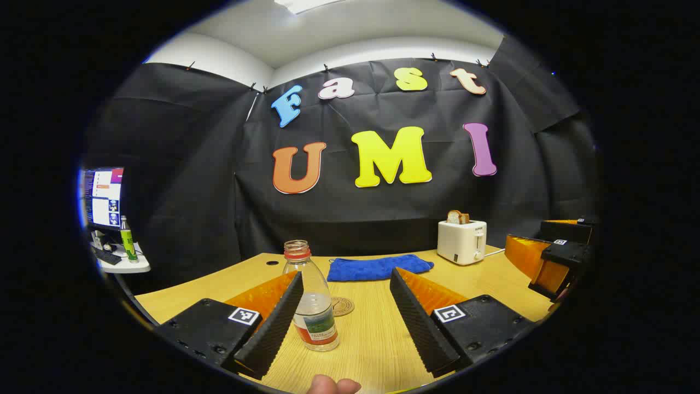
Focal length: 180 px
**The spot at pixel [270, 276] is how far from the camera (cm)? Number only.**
46.6

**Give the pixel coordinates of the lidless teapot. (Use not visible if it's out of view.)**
not visible

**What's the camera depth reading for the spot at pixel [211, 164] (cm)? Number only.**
66.9

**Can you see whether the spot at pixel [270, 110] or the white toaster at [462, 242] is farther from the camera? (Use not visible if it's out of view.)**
spot at pixel [270, 110]

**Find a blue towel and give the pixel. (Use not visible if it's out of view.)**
[378, 266]

